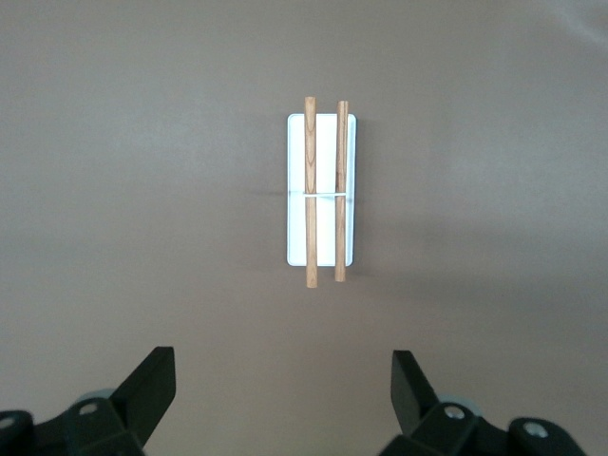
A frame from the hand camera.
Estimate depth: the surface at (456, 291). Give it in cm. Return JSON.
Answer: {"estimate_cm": 60.5}
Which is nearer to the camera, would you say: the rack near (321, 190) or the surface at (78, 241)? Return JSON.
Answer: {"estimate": "rack near (321, 190)"}
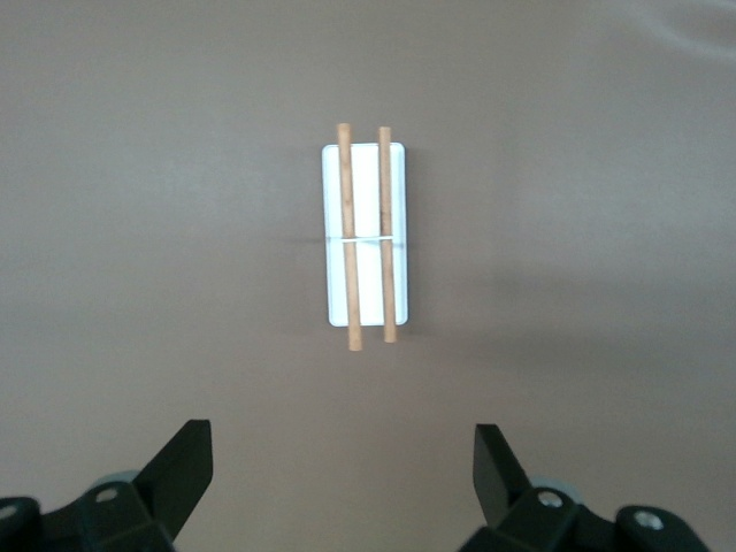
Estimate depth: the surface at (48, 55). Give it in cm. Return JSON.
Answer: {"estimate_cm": 57.3}
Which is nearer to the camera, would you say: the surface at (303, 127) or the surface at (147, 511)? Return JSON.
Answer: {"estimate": "surface at (147, 511)"}
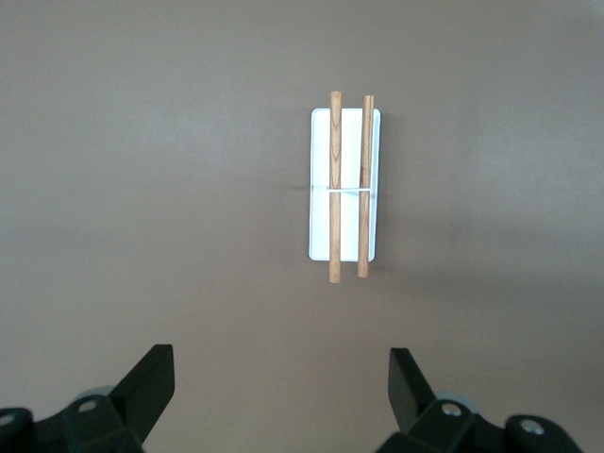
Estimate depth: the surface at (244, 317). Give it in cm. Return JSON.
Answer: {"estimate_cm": 62.6}
